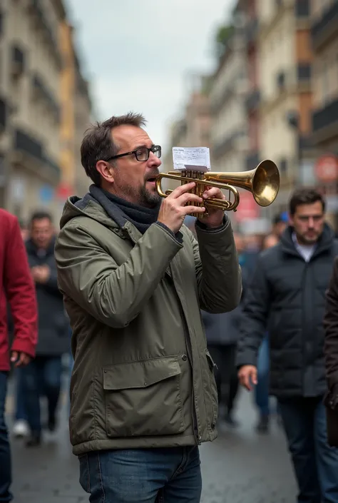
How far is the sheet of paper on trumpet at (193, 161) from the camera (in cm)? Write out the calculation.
Opposite edges: (172, 159), (210, 159)
True size ~ 14.0 cm
Size in the image = 210 - 172 = 38 px
Focal length ~ 1040 px
Depth = focal length * true size / size in the image = 1040 * 14.0 / 38 = 383.2 cm
